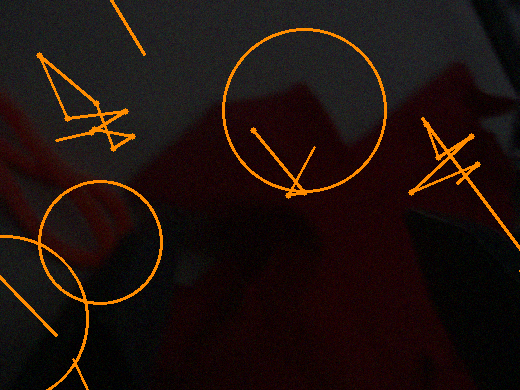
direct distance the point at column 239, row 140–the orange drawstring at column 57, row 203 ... 6.5 cm
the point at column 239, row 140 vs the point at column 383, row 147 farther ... the point at column 383, row 147
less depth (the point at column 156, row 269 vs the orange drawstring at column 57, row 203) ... the point at column 156, row 269
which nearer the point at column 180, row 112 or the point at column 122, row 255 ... the point at column 122, row 255
